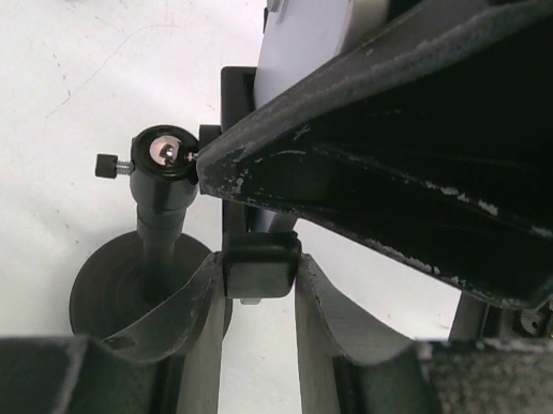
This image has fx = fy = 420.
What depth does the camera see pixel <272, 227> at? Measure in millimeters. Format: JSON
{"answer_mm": 127}

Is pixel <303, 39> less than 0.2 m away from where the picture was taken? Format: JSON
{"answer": true}

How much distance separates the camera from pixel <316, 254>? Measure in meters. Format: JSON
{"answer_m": 0.362}

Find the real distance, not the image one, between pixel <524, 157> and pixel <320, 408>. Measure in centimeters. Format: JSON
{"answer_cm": 5.6}

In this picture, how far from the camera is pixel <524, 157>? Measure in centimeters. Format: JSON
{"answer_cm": 7.3}

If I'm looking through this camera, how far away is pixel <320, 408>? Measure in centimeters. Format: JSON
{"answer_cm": 7.2}

